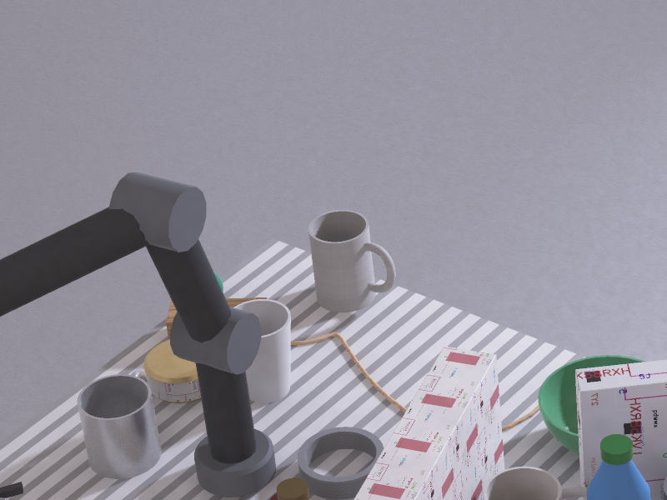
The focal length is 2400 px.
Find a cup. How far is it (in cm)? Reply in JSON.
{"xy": [272, 351], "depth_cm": 260.4}
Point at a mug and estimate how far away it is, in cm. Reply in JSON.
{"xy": [346, 261], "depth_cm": 273.9}
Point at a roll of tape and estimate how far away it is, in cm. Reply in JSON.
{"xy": [333, 443], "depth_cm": 256.4}
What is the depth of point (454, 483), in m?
2.30
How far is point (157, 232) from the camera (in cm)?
227.1
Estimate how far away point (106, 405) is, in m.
2.60
